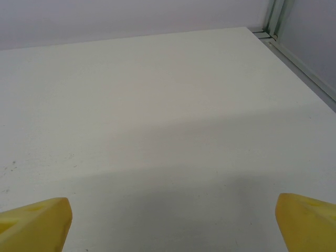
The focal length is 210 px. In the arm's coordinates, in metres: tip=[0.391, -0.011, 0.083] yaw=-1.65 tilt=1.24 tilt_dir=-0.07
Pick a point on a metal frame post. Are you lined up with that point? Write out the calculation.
Metal frame post: pixel (275, 18)
Going straight down, the gripper lands at: (175, 248)
Offset right in the image ≈ 0.203 m
Offset up in the image ≈ 0.375 m
Image right, in the arm's axes = (cos(yaw), sin(yaw)) = (cos(-1.65), sin(-1.65)) = (-0.079, -0.997)
Image up, in the arm's axes = (-sin(yaw), cos(yaw)) = (0.997, -0.079)
Move = offset right * image right + offset up * image up = 0.203 * (-0.079, -0.997) + 0.375 * (0.997, -0.079) = (0.358, -0.232) m
Target = tip + move = (0.391, -0.011) + (0.358, -0.232) = (0.749, -0.243) m
Distance to move = sqrt(0.358^2 + (-0.232)^2) = 0.427 m
Lined up (within 0.02 m)? 0.427 >= 0.02, so no
